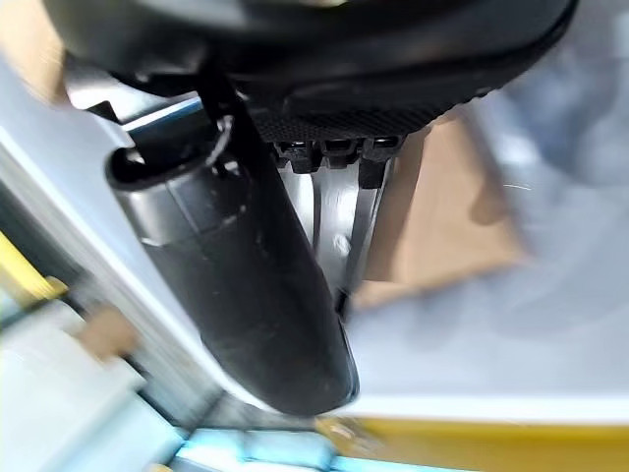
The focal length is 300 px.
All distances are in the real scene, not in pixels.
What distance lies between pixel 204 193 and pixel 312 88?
0.026 m

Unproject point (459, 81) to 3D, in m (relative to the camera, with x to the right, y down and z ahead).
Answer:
(0.024, -0.027, 0.048)

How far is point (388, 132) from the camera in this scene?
0.071m

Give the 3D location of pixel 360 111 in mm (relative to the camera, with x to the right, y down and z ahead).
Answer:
(9, -26, 59)

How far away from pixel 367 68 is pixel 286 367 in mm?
73

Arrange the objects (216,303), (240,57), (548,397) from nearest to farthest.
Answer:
(240,57)
(216,303)
(548,397)

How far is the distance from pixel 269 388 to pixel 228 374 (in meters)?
0.013

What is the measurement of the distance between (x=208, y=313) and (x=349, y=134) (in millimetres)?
53

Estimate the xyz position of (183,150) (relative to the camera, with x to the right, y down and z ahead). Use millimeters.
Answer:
(-24, -17, 55)

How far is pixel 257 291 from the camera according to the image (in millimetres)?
67

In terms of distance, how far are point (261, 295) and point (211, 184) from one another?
28 millimetres

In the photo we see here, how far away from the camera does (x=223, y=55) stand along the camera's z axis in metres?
0.045

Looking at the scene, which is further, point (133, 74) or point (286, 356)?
point (286, 356)

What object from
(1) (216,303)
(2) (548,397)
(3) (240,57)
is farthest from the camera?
(2) (548,397)

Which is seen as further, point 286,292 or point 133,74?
point 286,292

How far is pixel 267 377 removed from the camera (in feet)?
0.271

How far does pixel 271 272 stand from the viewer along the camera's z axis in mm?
67

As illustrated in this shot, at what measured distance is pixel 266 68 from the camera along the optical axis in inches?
1.85

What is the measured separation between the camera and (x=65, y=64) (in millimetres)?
48

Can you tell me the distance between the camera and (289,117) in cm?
6.4

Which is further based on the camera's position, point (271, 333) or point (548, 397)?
point (548, 397)

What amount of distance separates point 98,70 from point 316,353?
7.8 centimetres

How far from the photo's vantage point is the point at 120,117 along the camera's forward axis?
5.1 cm
